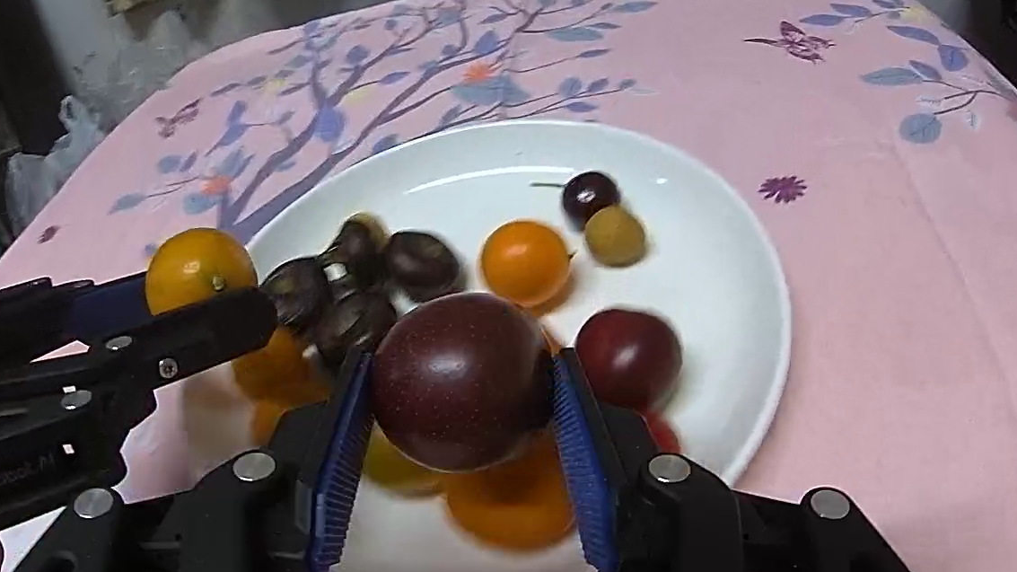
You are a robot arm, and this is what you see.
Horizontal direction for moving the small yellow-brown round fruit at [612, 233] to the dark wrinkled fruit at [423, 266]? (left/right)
Left.
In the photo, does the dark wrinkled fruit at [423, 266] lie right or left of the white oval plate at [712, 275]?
Left.
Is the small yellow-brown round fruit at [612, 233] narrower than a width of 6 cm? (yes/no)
Yes.
